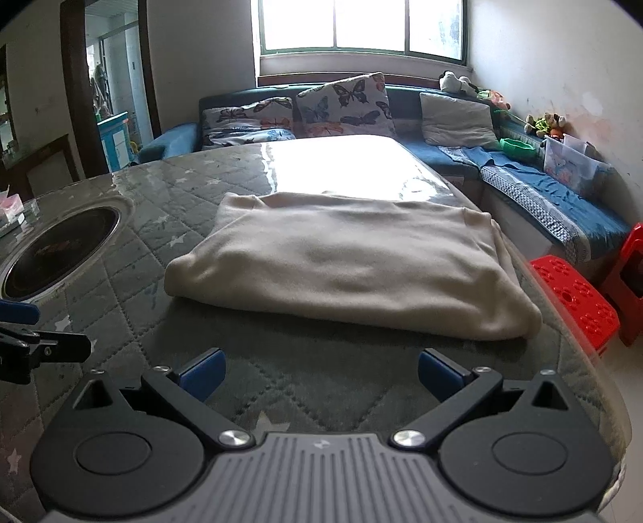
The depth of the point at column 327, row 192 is 0.366 m.
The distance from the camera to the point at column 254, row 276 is 0.211 m.
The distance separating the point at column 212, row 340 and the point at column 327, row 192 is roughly 0.244 m.
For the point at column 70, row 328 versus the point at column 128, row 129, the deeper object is the point at column 128, row 129.
